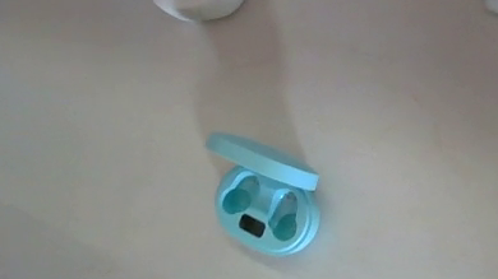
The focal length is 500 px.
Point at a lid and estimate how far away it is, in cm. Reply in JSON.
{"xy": [258, 158], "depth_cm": 22.0}
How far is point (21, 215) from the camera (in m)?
0.36
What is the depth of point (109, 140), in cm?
33.3
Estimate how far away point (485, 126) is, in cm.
23.2
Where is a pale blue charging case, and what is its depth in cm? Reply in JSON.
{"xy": [267, 209], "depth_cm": 25.4}
